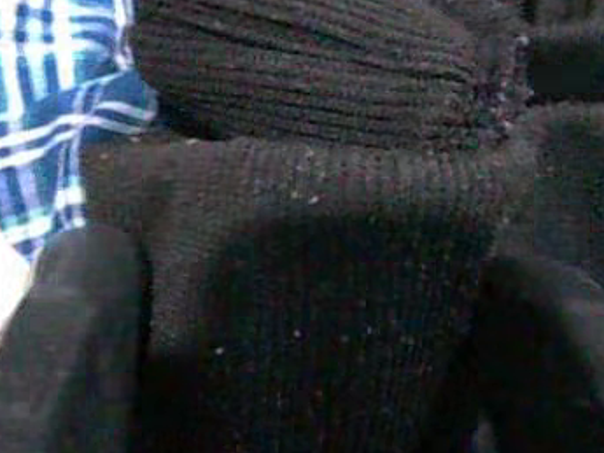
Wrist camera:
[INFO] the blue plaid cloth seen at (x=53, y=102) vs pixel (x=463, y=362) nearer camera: Pixel (x=463, y=362)
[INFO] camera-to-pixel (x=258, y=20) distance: 92mm
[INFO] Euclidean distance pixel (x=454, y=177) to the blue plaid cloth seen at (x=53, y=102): 76mm
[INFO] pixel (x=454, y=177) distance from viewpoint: 81mm
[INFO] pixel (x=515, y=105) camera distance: 91mm
